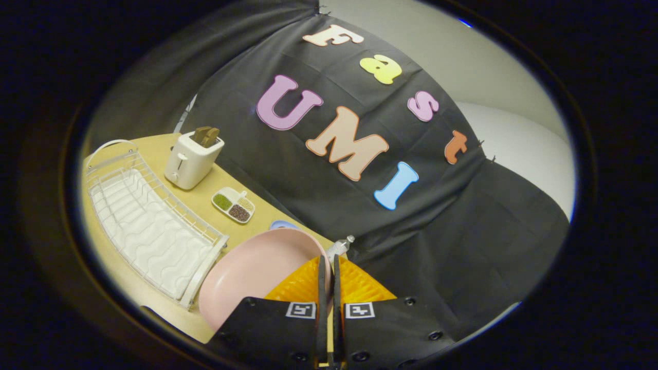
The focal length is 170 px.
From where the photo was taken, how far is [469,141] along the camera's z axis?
845mm

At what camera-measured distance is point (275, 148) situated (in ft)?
2.562

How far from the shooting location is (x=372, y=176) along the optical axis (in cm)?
87.7

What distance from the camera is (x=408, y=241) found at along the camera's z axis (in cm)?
103.4

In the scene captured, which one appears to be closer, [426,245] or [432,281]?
[432,281]

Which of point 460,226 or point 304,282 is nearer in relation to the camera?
point 304,282

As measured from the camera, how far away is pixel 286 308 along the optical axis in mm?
61

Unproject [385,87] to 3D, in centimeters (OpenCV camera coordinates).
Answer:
(29.1, -64.9, 70.8)

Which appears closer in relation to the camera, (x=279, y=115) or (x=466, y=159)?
(x=279, y=115)

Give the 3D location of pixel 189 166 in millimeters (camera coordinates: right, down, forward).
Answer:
(-442, -89, 379)

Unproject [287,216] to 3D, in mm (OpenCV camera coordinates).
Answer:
(-213, 137, 782)

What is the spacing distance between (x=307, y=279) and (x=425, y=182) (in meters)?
1.014

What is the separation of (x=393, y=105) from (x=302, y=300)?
0.967 metres

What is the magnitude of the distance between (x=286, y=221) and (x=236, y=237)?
25.9 centimetres

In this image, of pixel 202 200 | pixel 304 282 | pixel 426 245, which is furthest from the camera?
pixel 426 245

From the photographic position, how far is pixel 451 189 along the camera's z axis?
35.81 inches

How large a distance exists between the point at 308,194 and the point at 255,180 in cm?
29.5

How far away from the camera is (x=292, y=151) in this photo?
796 mm

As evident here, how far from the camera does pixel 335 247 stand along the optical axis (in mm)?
630

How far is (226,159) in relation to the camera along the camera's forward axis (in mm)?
768

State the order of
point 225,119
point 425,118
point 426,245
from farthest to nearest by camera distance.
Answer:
point 426,245
point 425,118
point 225,119

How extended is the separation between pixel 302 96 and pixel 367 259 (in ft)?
3.914

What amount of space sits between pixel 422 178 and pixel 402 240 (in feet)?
1.594
